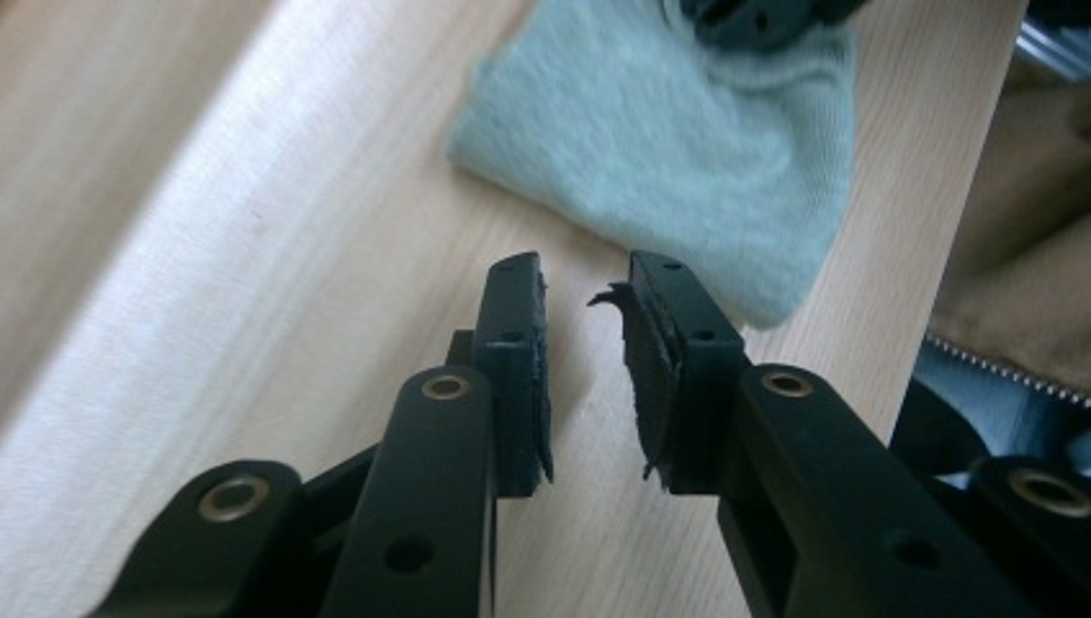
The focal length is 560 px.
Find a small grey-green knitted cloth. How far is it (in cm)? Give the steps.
Pixel: (680, 142)
Endpoints: (519, 38), (845, 202)
Size in pixels = √((845 - 519)² + (202 - 38)²) = 365 px
Real size ≈ 7.5 cm
Depth = focal length × real size / size in pixels = 560 × 7.5 / 365 = 11.5 cm
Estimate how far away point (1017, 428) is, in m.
0.185
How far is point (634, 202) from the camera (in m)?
0.114
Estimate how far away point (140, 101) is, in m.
0.113
